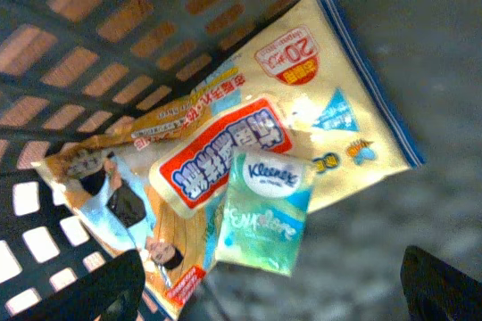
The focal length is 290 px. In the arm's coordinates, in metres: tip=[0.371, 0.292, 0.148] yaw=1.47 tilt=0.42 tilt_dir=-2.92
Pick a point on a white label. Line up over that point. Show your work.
White label: at (272, 175)
Going straight down, the gripper lands at: (292, 209)
Error right in the picture ≈ -0.012 m
Error up in the picture ≈ 0.021 m
Picture right, in the arm's axes = (cos(yaw), sin(yaw)) = (cos(1.47), sin(1.47)) = (0.101, 0.995)
Picture up, in the arm's axes = (-sin(yaw), cos(yaw)) = (-0.995, 0.101)
Move = error right × picture right + error up × picture up = -0.012 × (0.101, 0.995) + 0.021 × (-0.995, 0.101) = (-0.022, -0.010) m
New position = tip + move = (0.371, 0.292) + (-0.022, -0.010) = (0.349, 0.282) m
Length of the move = √((-0.022)² + (-0.010)²) = 0.024 m
Lined up to begin with (within 0.02 m)? 0.024 ≥ 0.02, so no
